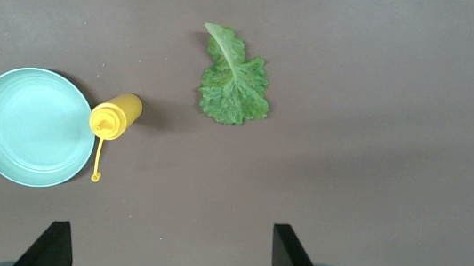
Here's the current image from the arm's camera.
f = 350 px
For horizontal centring in the photo, must the yellow squeeze bottle at (111,117) travel left or right?
Answer:
right
left or right: which way does the green lettuce leaf at (234,83) go to reach the yellow squeeze bottle at (111,117)?
Answer:
left
